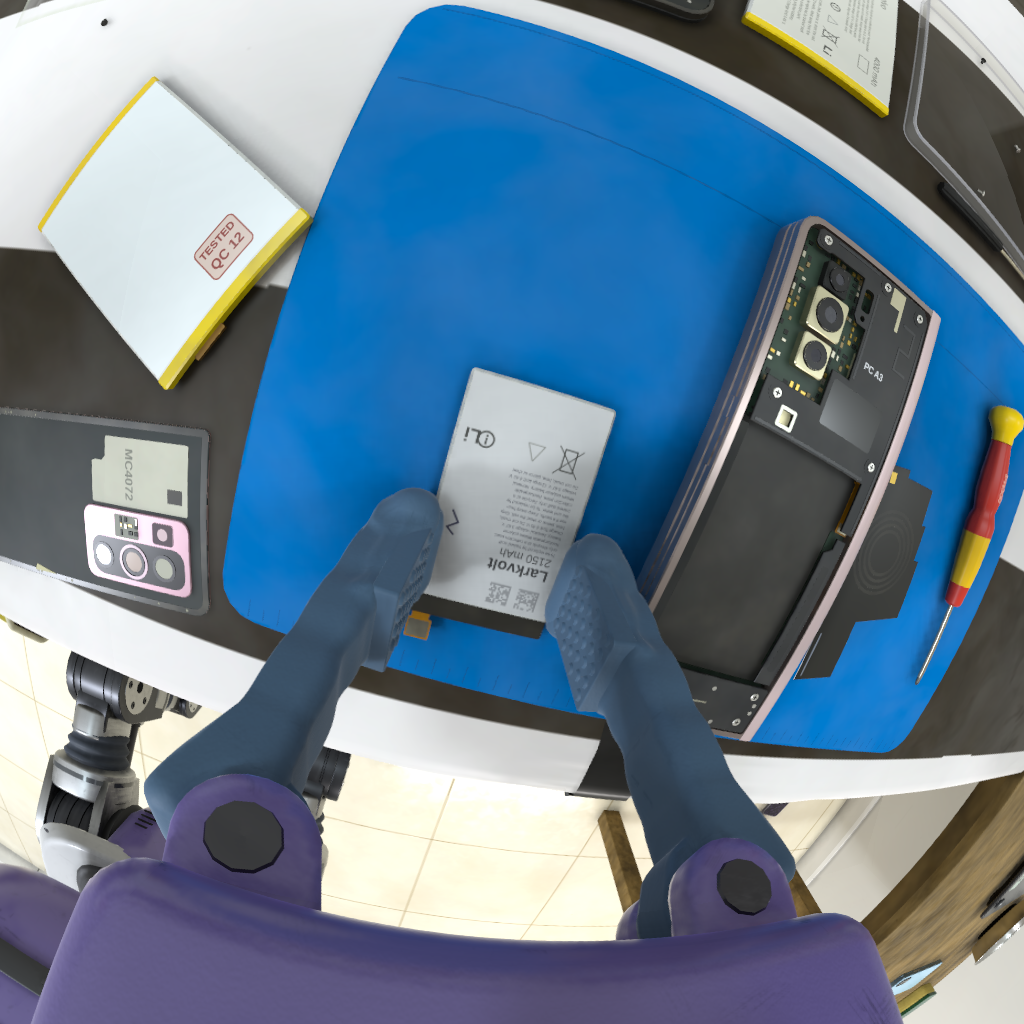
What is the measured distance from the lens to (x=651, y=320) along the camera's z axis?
13.1 cm

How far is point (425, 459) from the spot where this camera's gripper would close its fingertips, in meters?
0.033

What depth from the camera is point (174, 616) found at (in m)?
0.144

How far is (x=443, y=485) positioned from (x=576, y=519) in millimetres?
37

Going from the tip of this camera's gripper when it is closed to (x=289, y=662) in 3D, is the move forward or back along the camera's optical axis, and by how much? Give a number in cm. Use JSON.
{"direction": "back", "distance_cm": 6.3}

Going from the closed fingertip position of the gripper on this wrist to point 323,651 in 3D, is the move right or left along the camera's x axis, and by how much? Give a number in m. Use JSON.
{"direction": "left", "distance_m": 0.026}

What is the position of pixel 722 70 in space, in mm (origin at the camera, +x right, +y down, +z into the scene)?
(66, -138, 111)

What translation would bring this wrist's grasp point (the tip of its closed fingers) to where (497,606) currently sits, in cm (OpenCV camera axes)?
(0.0, 1.4, 1.0)

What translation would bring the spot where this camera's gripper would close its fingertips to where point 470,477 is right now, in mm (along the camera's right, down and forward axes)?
(-7, -22, 0)

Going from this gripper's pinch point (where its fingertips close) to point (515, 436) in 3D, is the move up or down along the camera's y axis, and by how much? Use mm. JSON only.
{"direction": "up", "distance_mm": 33}

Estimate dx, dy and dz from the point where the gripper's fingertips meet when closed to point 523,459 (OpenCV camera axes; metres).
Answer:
(0.007, -0.027, 0.000)

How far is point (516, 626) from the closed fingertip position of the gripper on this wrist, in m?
0.024

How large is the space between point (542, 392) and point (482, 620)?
6.5 centimetres

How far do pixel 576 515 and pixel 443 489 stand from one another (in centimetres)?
3.6

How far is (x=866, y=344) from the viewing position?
0.122m

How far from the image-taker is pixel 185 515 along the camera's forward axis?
135mm

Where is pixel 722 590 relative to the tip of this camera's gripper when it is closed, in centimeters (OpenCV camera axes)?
(6.5, 1.0, 0.7)

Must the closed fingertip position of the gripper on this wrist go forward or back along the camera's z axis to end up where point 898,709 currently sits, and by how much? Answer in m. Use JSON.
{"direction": "forward", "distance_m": 0.045}

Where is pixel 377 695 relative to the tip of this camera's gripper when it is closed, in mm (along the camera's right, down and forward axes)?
(-39, 46, 21)

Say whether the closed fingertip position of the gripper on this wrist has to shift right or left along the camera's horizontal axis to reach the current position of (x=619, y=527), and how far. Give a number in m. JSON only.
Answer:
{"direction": "right", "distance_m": 0.034}
